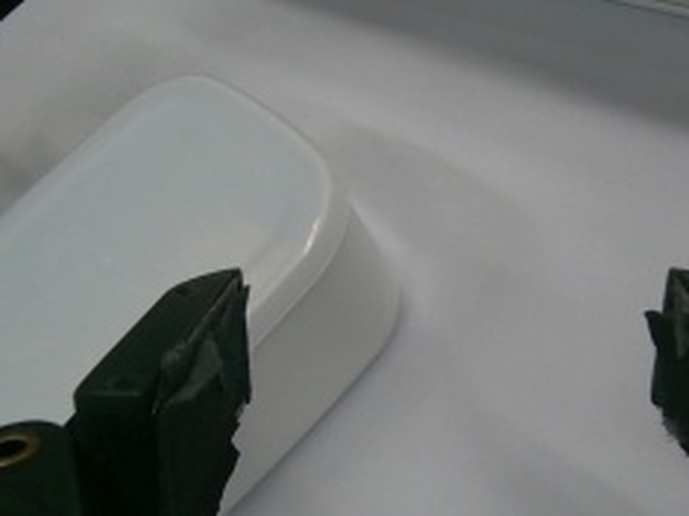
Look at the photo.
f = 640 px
If I drew a straight line from the spot at [86, 265] to the spot at [344, 335], how long would it be in meters? 0.076
If I drew a straight line from the spot at [104, 16] to the spot at [388, 215], how long would it be in meters? 0.275
If I drew a straight line from the spot at [652, 42] to the spot at [426, 479], how long would it be in meters? 0.173
If I'm looking through this camera, how far away is the spot at [485, 162] in meters? 0.230
whats closer to the camera the spot at [388, 215] or the spot at [86, 265] spot at [86, 265]
Would you say the spot at [104, 16] is behind the spot at [652, 42], depth-wise, from the camera's view? Return a boolean. true
Range to the spot at [344, 335] in meters? 0.194
